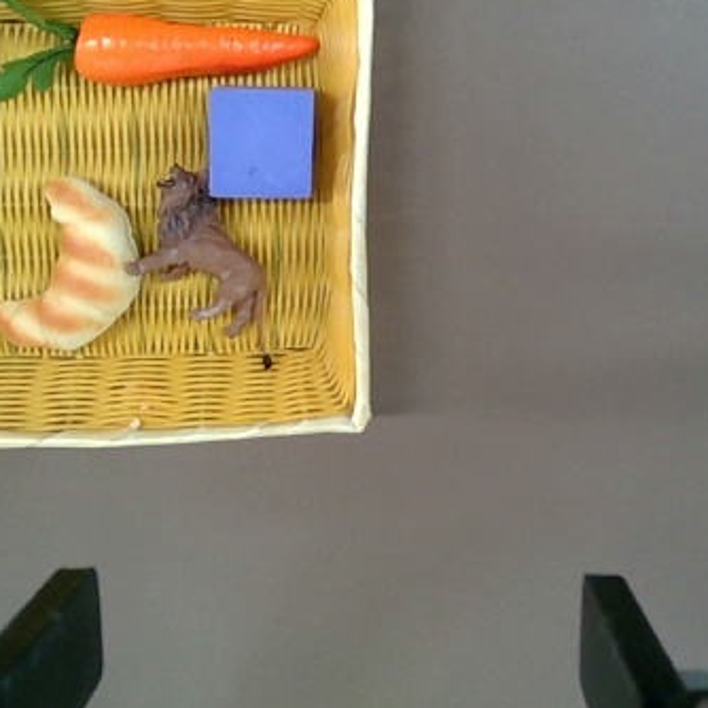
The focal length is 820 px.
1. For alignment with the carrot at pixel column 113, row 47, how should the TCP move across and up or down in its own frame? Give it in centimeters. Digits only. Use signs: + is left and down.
+15.7, -16.6
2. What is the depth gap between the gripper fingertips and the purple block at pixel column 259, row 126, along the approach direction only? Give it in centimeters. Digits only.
32.6
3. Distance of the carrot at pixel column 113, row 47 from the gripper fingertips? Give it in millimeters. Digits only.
409
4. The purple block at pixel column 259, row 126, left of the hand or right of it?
left
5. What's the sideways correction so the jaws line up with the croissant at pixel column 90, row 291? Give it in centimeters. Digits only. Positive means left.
+18.2
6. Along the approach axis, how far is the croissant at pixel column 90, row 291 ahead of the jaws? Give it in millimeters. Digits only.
355
